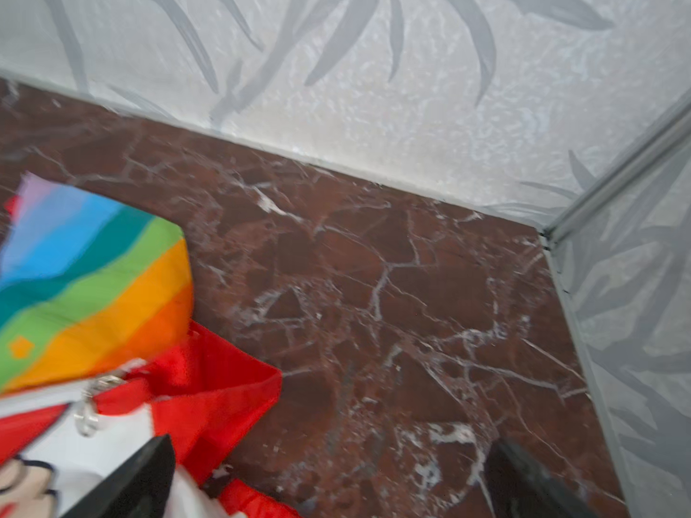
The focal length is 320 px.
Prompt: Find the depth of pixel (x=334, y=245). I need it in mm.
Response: 422 millimeters

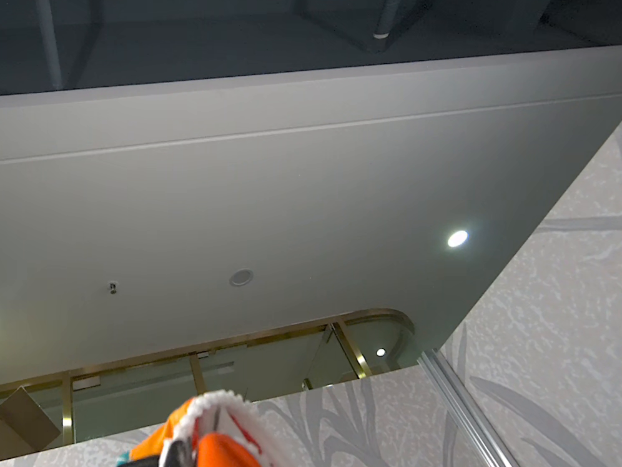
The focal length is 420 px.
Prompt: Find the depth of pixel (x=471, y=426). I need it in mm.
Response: 834 millimeters

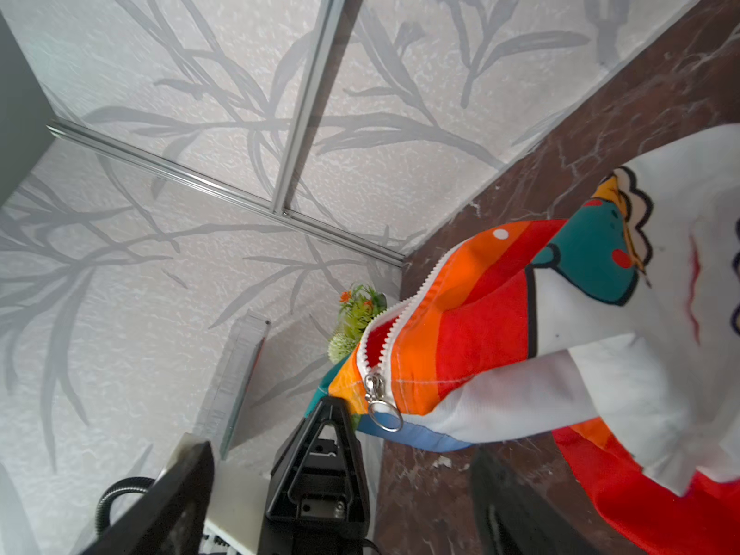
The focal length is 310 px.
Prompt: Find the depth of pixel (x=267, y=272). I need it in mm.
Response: 801 millimeters

